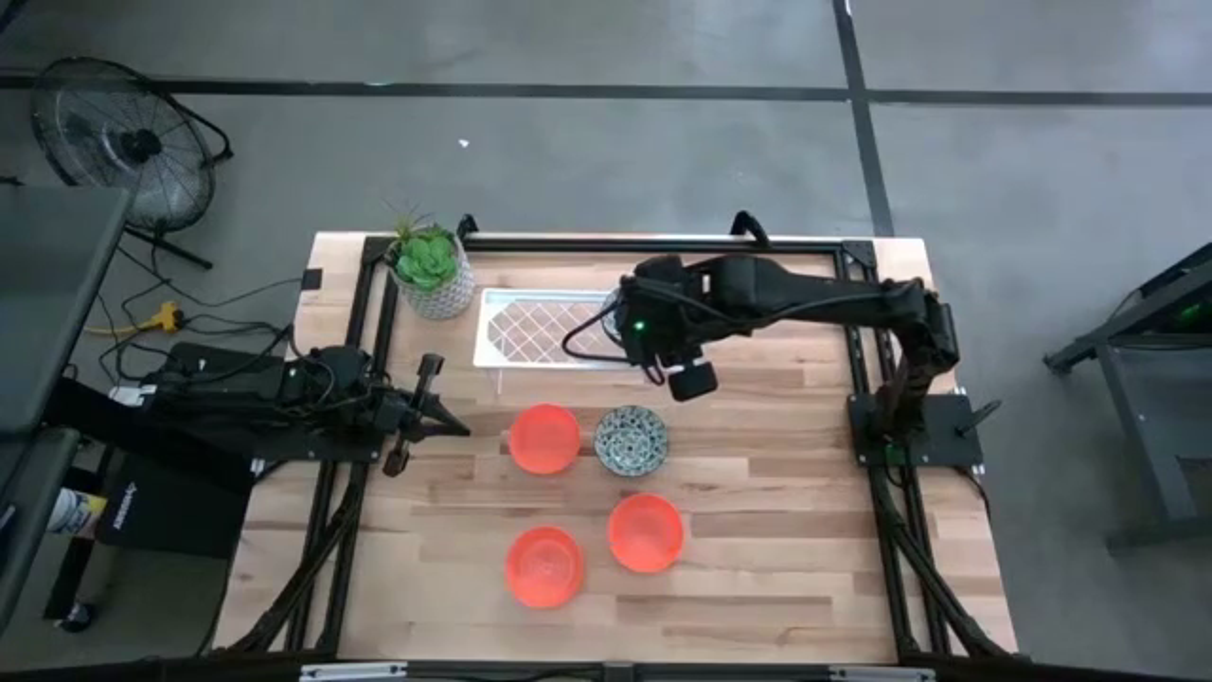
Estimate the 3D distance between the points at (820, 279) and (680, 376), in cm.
22.0
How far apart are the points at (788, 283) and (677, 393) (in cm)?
22.1
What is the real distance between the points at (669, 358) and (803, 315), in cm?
21.3
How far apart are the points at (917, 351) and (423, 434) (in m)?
0.648
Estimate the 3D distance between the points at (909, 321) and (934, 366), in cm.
9.4
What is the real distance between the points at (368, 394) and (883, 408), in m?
0.755
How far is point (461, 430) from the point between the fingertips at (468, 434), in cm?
1.4
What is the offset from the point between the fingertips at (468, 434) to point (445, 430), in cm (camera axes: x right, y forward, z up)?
-3.0, -1.2, 0.7
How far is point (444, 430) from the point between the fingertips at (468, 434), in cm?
3.6
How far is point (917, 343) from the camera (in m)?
0.660
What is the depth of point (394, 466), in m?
0.850
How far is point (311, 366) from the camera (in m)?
0.784
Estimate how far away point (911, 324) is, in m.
0.635
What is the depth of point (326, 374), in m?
0.781
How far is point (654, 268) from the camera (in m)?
0.781
